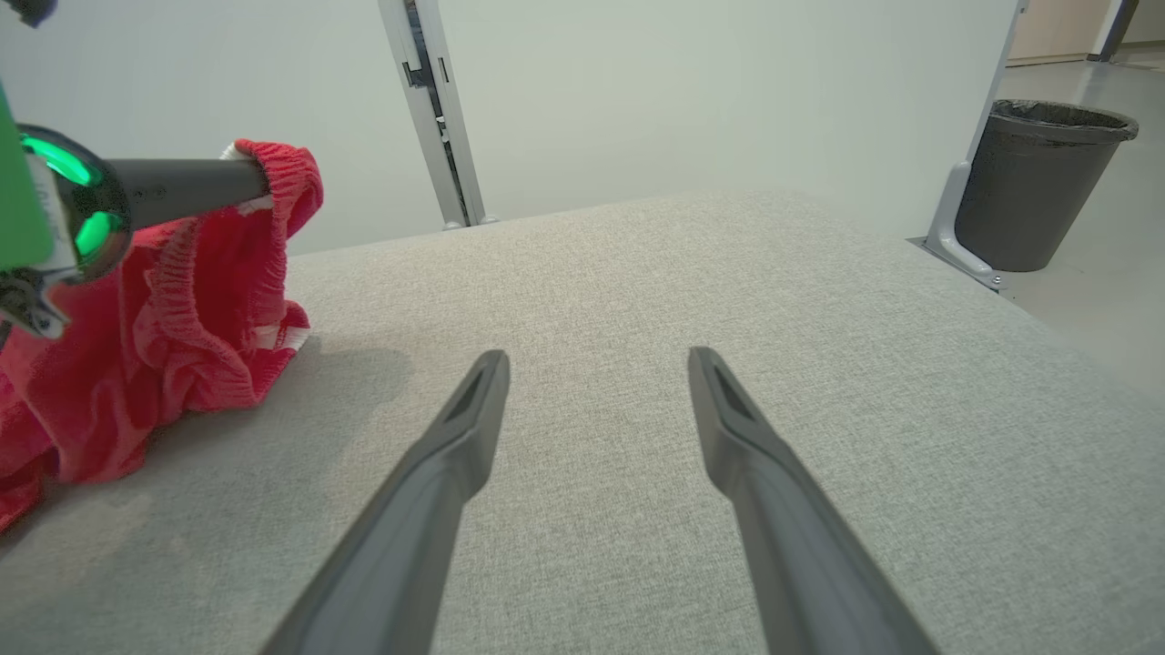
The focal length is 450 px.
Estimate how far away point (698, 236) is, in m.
0.40
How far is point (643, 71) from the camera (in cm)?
74.0
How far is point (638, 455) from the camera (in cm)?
22.1
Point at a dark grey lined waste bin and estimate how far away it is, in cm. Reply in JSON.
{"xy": [1047, 191], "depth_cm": 83.0}
